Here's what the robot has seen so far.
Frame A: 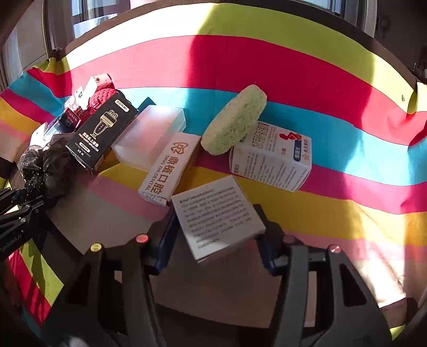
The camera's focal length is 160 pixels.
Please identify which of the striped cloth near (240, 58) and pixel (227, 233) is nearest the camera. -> pixel (227, 233)
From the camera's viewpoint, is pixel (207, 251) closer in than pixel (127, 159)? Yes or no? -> yes
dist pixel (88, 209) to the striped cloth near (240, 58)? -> 0.253 metres
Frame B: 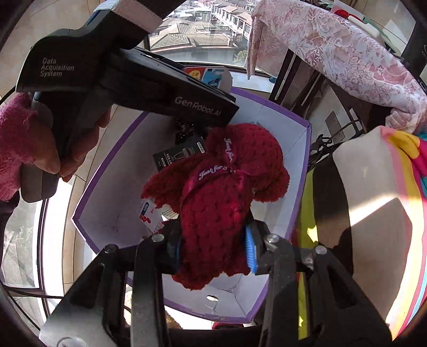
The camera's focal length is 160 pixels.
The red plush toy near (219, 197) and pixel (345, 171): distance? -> 0.096 metres
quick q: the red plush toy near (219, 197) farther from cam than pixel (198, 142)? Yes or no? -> no
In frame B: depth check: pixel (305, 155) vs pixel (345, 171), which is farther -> pixel (305, 155)
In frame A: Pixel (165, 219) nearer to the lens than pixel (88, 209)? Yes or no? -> yes
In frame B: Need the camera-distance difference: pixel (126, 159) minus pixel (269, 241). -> 0.133 metres
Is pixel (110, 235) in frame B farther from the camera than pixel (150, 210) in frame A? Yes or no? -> yes
